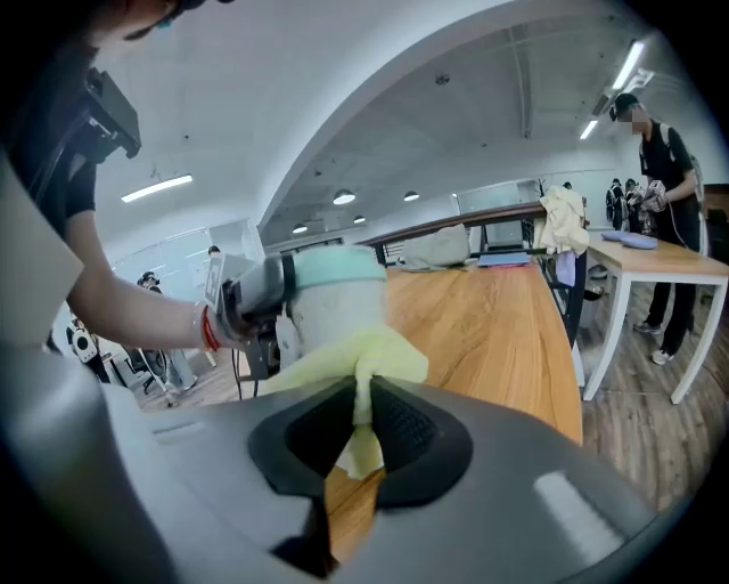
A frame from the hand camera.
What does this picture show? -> A wide-angle gripper view of a bright room with wooden tables, where a pale yellow cloth is held near a whitish container and people stand in the background.
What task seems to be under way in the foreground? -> Someone seems to be wiping a whitish container with a cloth held in a gripper.
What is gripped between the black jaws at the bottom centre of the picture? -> It is a pale yellow cloth.
Which would the camera see as farther away: point (476,276) or the yellow cloth at (349,363)? -> point (476,276)
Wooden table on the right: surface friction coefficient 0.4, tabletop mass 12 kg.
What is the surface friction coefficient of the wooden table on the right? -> 0.4
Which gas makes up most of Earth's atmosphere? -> Nitrogen
